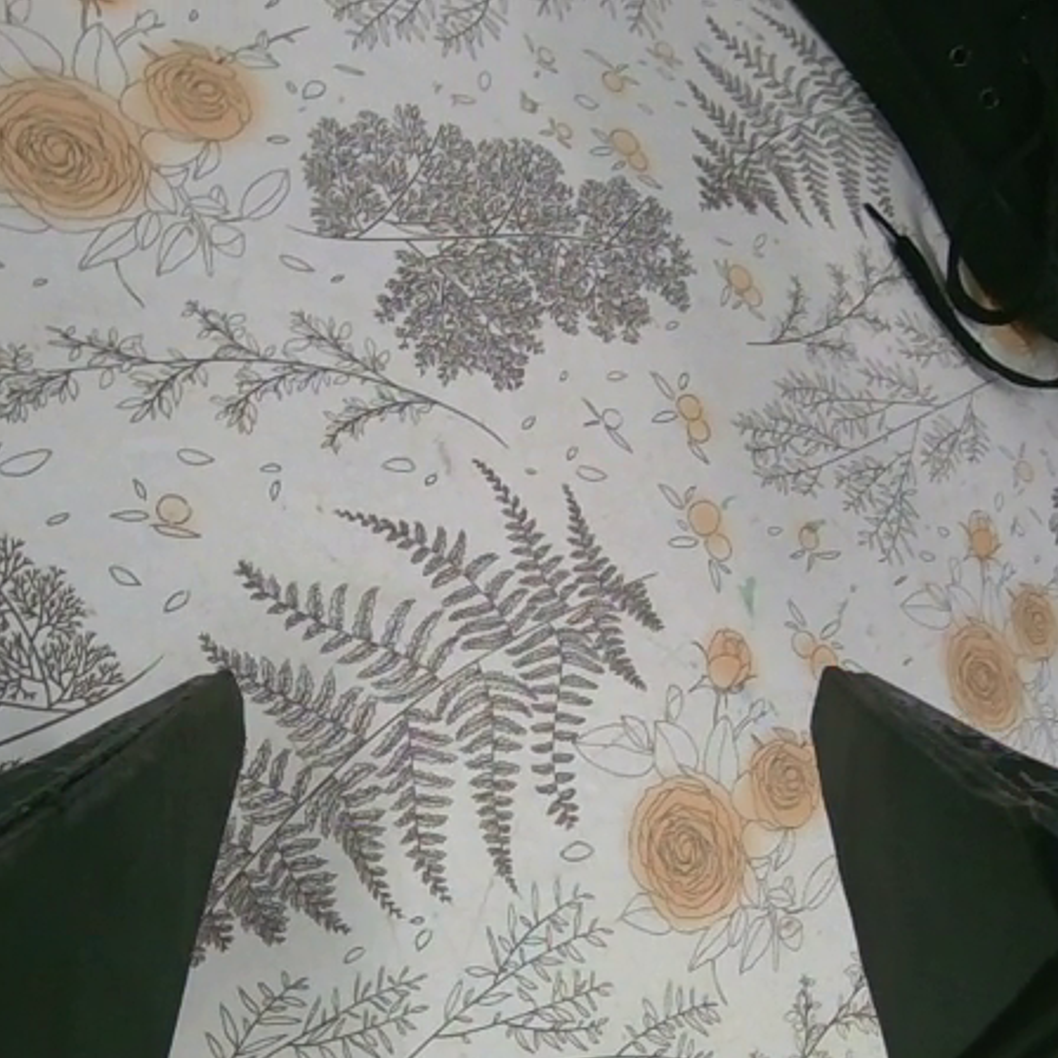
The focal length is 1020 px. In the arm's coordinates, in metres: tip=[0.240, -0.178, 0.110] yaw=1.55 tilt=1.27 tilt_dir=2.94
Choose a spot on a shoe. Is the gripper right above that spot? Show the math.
Shoe: at (959, 60)
Spot straight below the gripper: (317, 783)
Gap right in the picture ≈ 0.223 m
Gap up in the picture ≈ 0.291 m
Picture right, in the arm's axes = (cos(yaw), sin(yaw)) = (cos(1.55), sin(1.55)) = (0.021, 1.000)
Picture up, in the arm's axes = (-sin(yaw), cos(yaw)) = (-1.000, 0.021)
Move = gap right × picture right + gap up × picture up = 0.223 × (0.021, 1.000) + 0.291 × (-1.000, 0.021) = (-0.286, 0.229) m
Target = tip + move = (0.240, -0.178) + (-0.286, 0.229) = (-0.046, 0.051) m
Length of the move = √((-0.286)² + 0.229²) = 0.366 m
Lined up (within 0.02 m)? 0.366 ≥ 0.02, so no
